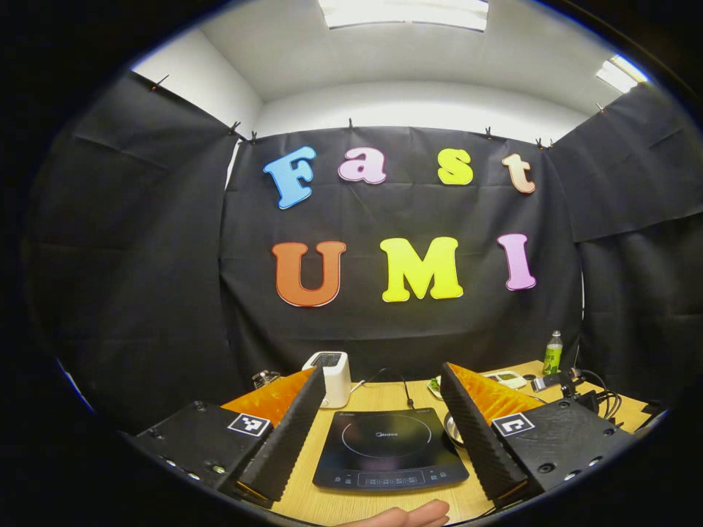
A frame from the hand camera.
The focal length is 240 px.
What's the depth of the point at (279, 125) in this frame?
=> ~131.1 cm
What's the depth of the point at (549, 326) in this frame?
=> ~70.8 cm
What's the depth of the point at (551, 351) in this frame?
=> ~47.7 cm
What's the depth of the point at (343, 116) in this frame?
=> ~122.2 cm
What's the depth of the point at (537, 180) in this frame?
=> ~87.4 cm
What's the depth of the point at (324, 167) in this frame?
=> ~96.1 cm
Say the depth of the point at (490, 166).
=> ~90.5 cm
